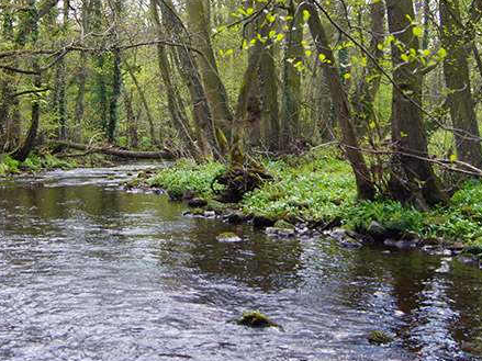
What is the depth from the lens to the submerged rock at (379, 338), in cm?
485.5
